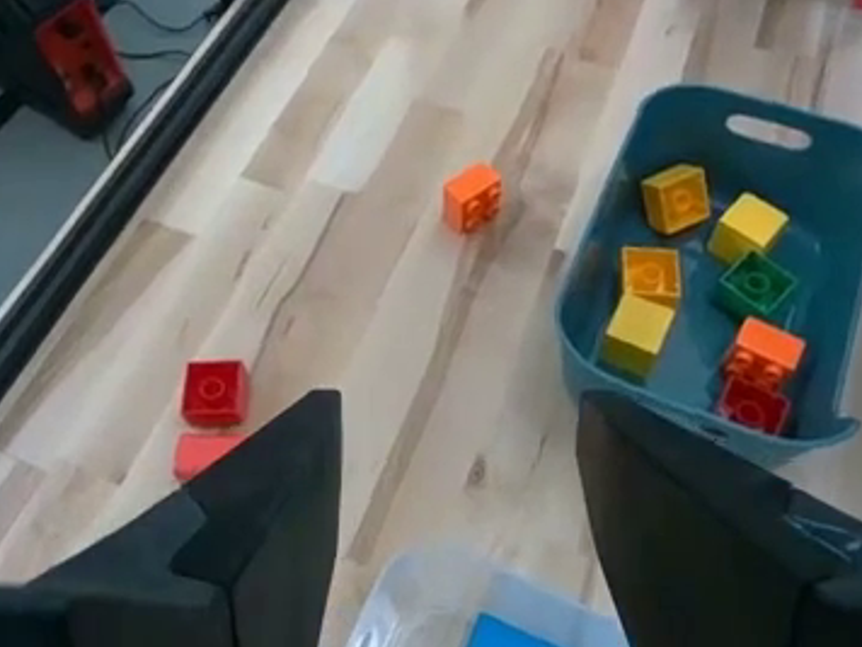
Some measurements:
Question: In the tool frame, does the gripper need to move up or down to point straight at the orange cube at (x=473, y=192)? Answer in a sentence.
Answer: For pointing at the orange cube at (x=473, y=192), the required vertical shift in the end effector's frame is down.

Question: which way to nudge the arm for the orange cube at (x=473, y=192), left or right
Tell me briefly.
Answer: The orange cube at (x=473, y=192)? right.

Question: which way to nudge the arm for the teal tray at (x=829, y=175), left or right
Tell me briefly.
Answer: The teal tray? right.

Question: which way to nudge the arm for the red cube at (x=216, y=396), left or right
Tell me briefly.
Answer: The red cube at (x=216, y=396)? left.

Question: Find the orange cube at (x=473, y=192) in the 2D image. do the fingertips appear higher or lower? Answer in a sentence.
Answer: In the 2D image, the fingertips appear lower than the orange cube at (x=473, y=192).

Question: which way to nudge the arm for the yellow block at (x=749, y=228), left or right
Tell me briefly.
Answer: The yellow block at (x=749, y=228)? right.

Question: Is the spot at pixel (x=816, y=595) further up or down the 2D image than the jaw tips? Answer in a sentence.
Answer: In the 2D image, the spot at pixel (x=816, y=595) appears further down.

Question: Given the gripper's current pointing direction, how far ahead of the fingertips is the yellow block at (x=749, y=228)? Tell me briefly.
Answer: Close to 0.343m.

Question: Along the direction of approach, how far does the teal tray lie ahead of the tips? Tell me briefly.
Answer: About 0.353m, forward only.

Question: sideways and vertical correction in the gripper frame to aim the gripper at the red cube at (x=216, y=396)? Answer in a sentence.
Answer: The sideways and vertical offset from the gripper's axis to the red cube at (x=216, y=396) is 0.108m to the left and 0.151m down.

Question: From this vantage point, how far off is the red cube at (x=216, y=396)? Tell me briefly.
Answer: Close to 0.435m.

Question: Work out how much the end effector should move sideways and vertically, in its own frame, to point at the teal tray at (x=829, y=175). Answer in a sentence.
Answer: The in-plane displacement from the gripper axis to the teal tray at (x=829, y=175) amounts to 0.243m to the right and 0.040m down.

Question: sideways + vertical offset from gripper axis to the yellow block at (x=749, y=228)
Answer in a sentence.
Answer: It's 0.196m to the right and 0.070m down in the gripper's frame.

